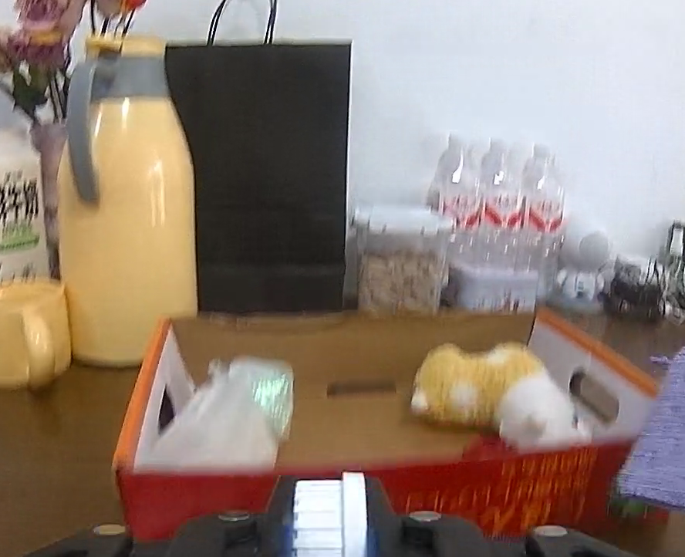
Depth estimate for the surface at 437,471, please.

25.3 centimeters

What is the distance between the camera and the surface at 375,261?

67.0 centimeters

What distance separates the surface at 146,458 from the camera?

26.2 centimeters

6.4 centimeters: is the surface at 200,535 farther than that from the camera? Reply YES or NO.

YES

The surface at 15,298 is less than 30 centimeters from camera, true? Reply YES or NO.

NO

